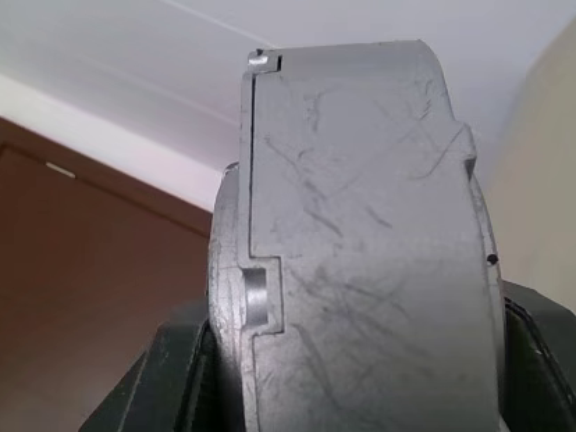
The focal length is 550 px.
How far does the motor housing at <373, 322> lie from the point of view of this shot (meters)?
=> About 0.068 meters.
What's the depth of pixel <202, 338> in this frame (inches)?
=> About 3.0 inches.
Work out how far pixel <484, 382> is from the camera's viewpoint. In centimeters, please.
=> About 6.5 centimeters.
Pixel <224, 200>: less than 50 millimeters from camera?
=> No.
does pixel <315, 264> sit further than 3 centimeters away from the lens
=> Yes.
